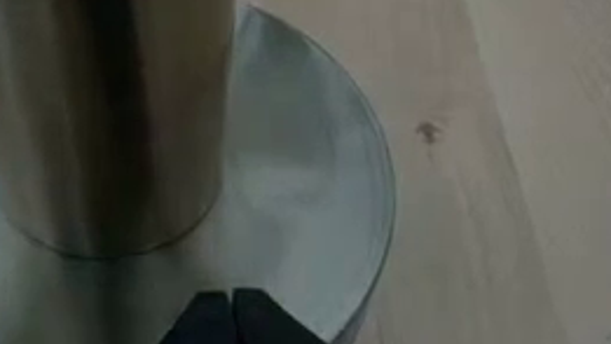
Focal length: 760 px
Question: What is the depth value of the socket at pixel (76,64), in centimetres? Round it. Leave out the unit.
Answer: 9

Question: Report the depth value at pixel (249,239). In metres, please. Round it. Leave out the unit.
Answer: 0.13

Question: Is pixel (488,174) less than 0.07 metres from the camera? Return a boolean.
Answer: false

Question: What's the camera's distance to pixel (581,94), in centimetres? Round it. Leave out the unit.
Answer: 18

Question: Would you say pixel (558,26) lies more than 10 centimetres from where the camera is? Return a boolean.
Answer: true

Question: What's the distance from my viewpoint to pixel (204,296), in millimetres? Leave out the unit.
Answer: 104

